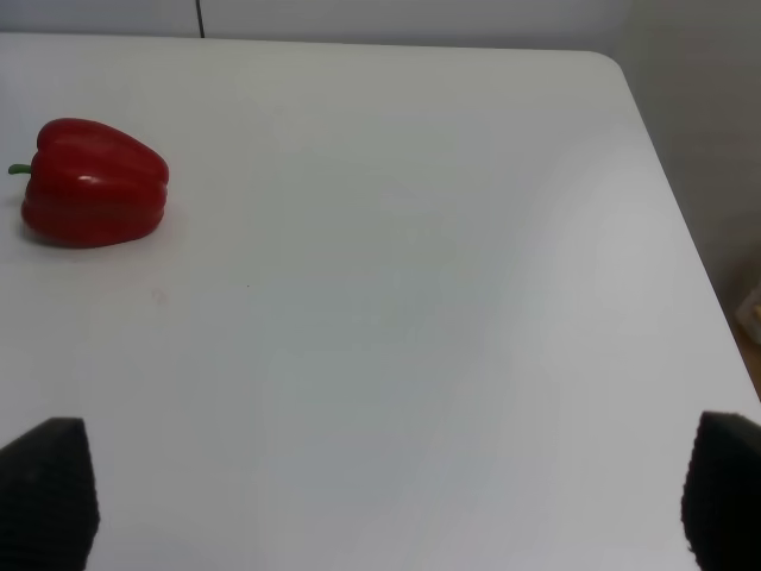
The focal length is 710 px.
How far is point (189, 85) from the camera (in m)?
0.62
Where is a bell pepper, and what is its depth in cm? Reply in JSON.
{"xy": [96, 189], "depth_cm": 45.5}
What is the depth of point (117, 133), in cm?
47.7
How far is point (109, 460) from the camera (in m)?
0.40
